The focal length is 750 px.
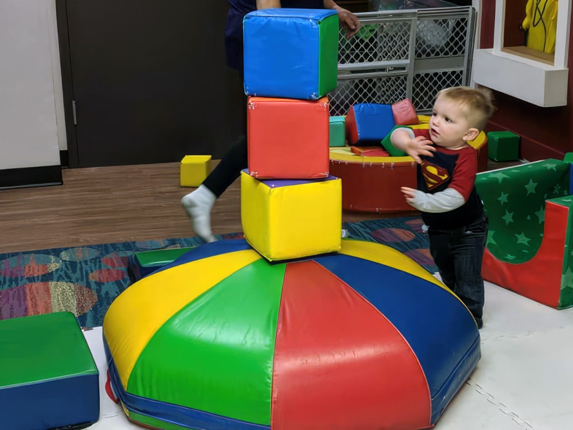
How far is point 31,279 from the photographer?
3.01 m

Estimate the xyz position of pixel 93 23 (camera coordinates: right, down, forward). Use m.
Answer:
(-1.16, -1.15, 4.52)

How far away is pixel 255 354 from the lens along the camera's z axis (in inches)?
74.8

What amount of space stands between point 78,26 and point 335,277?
3.02m

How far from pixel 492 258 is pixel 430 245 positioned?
1.69 ft

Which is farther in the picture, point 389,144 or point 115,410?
point 389,144

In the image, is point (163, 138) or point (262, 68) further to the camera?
point (163, 138)

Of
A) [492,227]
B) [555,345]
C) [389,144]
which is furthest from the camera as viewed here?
[389,144]

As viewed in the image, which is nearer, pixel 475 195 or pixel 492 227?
pixel 475 195

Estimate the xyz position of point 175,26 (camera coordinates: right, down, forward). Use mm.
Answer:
(-687, -1169, 4663)

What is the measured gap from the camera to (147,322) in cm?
206

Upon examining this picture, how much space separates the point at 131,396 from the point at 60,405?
0.18 m

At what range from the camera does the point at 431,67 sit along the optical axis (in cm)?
477

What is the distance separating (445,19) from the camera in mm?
4699

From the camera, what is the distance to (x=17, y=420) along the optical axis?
1.88 m

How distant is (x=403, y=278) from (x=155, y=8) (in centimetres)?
303

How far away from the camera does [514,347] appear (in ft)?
7.96

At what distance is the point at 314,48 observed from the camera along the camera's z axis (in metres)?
2.09

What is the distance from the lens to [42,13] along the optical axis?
413cm

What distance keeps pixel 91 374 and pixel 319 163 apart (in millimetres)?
854

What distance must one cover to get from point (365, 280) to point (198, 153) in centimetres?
293

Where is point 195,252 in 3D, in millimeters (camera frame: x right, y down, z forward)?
(-291, 120, 2412)

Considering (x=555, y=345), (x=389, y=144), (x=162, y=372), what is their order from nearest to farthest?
(x=162, y=372) → (x=555, y=345) → (x=389, y=144)
